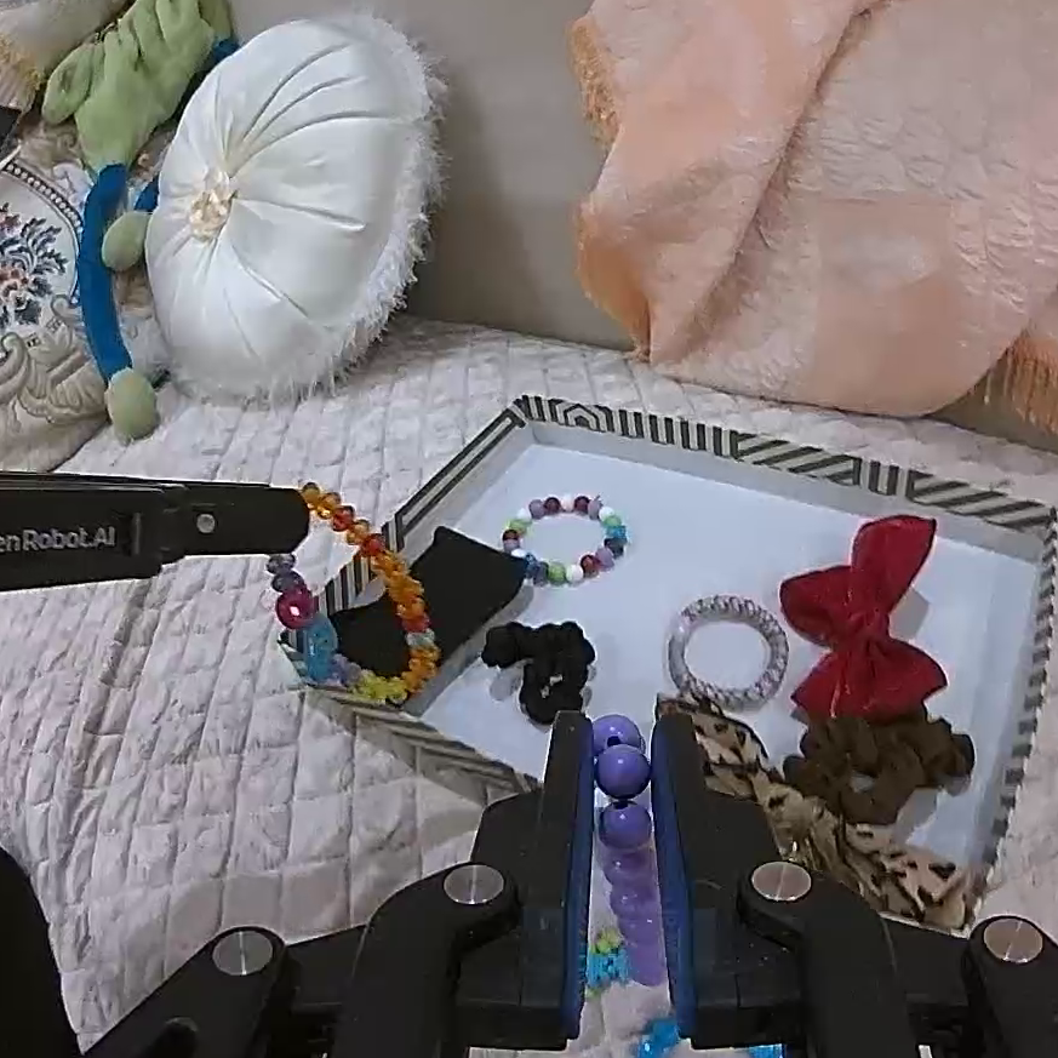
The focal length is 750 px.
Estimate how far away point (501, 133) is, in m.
0.56
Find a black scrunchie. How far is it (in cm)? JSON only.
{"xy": [542, 664], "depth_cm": 32.8}
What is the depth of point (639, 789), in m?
0.12
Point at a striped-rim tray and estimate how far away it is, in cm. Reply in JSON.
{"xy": [1036, 646], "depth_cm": 28.4}
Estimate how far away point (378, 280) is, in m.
0.55
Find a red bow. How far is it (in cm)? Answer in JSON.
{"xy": [861, 628], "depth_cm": 31.0}
